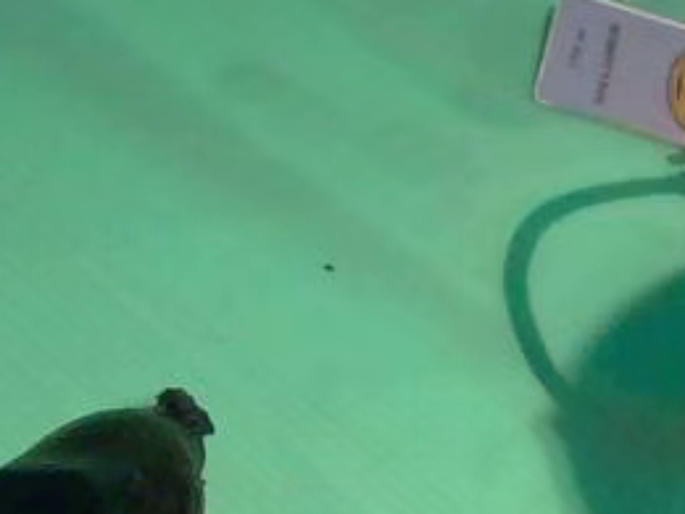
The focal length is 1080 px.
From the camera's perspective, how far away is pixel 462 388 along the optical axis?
241mm

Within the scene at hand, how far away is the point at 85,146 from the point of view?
278 mm

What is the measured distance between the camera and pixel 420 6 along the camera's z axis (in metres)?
0.338

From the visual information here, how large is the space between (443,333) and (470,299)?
0.013 m

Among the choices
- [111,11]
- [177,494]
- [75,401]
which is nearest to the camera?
[177,494]

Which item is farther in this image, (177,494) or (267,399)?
(267,399)

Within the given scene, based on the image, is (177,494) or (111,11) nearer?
(177,494)

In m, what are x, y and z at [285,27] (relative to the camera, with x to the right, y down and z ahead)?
(-0.015, -0.066, 0.323)

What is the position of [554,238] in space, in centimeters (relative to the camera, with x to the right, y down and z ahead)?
(5.6, -0.5, 27.7)

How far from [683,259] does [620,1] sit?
117 mm

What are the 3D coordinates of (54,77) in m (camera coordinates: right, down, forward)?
(-0.074, -0.046, 0.294)

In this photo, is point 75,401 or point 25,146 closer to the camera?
point 75,401

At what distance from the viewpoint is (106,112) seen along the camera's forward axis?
0.287 meters

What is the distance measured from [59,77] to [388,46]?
0.093m

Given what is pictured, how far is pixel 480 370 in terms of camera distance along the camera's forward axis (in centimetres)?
24.5

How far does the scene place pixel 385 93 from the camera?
308 mm

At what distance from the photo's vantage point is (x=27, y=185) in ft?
0.875

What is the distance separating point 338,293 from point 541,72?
11.1cm

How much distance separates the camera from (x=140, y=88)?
0.296 m

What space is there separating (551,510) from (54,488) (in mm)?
161

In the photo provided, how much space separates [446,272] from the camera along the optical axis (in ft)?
0.867

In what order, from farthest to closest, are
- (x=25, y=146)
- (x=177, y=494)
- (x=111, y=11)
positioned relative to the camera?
(x=111, y=11) → (x=25, y=146) → (x=177, y=494)

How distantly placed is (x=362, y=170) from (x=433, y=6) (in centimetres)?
8.1
